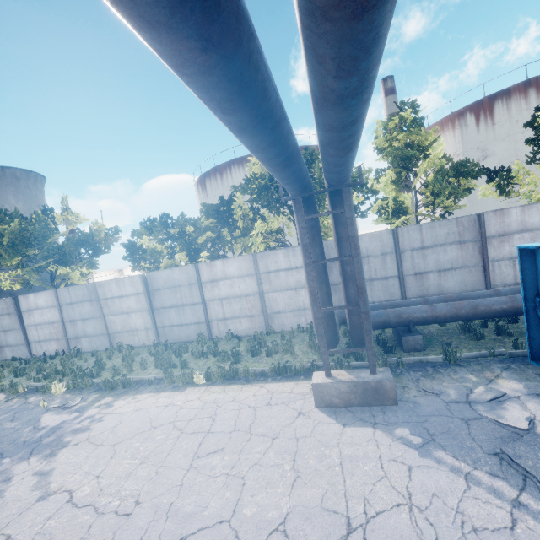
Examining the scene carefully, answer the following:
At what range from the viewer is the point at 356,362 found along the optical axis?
7754mm

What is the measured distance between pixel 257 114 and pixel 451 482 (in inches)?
211

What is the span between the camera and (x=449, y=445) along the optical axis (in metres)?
4.52

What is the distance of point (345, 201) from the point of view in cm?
577

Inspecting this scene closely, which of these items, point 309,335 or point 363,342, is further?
point 309,335

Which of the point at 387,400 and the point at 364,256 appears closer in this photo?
the point at 387,400

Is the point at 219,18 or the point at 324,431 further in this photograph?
the point at 324,431

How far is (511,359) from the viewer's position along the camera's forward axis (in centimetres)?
676

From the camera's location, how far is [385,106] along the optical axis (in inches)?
2509

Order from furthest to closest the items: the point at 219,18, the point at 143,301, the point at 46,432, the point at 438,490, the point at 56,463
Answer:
the point at 143,301, the point at 46,432, the point at 56,463, the point at 438,490, the point at 219,18

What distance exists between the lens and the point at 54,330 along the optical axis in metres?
15.2

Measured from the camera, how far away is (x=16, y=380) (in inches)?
482

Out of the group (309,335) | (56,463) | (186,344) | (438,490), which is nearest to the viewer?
(438,490)

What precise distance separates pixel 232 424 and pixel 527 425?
18.0 feet

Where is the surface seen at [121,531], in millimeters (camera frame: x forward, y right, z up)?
(4020, -2204, -3900)

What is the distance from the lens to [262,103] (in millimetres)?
2143

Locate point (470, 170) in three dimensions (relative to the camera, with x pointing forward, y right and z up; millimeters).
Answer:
(13914, 10327, 5109)

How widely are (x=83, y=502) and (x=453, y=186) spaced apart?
17534 mm

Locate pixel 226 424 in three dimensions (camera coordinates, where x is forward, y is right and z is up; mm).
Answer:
(6160, -991, -3532)

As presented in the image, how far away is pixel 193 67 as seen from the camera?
5.01 feet

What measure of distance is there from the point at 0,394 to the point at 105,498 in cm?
953

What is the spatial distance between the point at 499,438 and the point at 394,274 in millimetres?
6842

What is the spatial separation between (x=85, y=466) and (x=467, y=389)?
827 centimetres
